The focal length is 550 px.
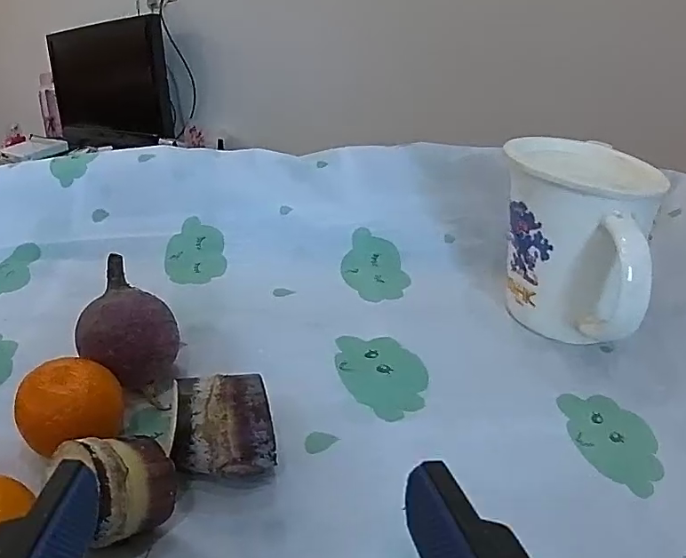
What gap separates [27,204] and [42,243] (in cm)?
4.3

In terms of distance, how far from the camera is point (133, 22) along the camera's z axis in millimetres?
1591

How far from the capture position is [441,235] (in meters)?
0.372

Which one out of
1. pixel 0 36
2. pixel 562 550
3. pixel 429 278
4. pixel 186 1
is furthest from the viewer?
pixel 0 36

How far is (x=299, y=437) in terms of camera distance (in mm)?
220

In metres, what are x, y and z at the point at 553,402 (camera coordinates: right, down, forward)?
(0.103, 0.056, 0.246)

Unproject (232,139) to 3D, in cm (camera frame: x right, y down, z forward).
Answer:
(-35.0, -46.2, 172.4)

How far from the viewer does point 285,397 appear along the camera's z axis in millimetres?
242

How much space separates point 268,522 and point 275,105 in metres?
1.526

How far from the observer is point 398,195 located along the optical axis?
383mm

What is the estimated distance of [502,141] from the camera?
122.6 centimetres

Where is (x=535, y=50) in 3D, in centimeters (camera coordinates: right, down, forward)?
(44.2, -50.8, 109.2)

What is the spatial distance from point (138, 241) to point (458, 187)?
23.3 cm

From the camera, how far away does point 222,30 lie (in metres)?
1.572

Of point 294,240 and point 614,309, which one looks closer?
point 614,309

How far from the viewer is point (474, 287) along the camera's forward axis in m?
0.343

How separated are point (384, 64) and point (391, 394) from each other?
123.6cm

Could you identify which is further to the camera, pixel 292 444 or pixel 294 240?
pixel 294 240

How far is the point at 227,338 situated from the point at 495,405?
14.2 cm

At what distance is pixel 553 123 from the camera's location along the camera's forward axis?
1.134 meters

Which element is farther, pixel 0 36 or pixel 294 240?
pixel 0 36

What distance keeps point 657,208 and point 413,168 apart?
18.6 centimetres

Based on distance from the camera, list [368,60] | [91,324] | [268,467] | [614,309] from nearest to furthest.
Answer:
1. [268,467]
2. [91,324]
3. [614,309]
4. [368,60]
